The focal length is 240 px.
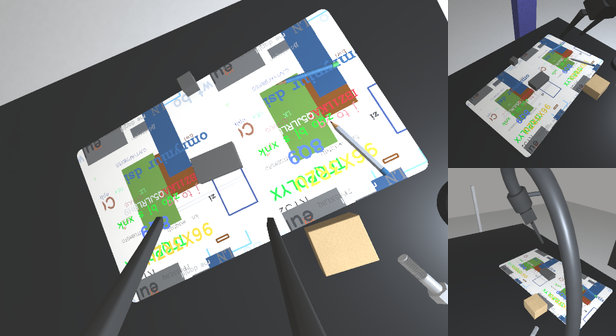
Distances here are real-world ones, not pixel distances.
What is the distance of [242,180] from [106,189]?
273mm

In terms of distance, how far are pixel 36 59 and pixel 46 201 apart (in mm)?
1764

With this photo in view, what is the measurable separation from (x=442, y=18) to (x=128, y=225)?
642 mm

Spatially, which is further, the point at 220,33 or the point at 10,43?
the point at 10,43

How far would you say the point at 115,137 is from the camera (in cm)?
47.3

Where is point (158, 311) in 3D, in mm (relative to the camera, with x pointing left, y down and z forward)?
(118, 259, 424)

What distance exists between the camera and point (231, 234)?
40.9 centimetres

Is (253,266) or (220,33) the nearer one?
(253,266)

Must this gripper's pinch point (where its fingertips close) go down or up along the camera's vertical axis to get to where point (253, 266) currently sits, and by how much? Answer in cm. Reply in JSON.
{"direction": "down", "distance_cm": 13.2}

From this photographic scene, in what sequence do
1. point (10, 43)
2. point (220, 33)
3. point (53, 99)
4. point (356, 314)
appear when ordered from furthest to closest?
point (10, 43), point (53, 99), point (220, 33), point (356, 314)

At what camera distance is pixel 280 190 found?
0.400 metres

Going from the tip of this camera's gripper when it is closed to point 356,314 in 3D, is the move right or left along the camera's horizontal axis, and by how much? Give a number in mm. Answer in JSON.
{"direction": "right", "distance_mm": 210}

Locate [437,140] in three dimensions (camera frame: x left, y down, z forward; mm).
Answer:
(-330, -43, 364)

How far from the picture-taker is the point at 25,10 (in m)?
1.760

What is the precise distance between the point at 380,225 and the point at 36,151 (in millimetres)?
677

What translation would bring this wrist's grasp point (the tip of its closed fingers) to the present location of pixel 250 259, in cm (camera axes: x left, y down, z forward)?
(-5.2, 12.2, 25.1)

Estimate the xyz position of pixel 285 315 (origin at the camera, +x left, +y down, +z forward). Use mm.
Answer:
(-99, 239, 382)

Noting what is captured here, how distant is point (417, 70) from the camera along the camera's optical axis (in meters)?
0.379

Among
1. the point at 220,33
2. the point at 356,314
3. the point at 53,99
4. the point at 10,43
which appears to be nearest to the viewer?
the point at 356,314

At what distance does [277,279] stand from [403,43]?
439 millimetres

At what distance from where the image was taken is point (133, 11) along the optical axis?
61.85 inches

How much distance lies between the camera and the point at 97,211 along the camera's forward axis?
0.465 metres

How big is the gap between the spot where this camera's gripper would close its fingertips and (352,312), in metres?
0.351

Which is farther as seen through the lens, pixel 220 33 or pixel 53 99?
pixel 53 99

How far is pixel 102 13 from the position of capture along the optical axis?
162.0 centimetres

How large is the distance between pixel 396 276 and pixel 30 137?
740mm

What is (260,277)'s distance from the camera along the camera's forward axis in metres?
0.396
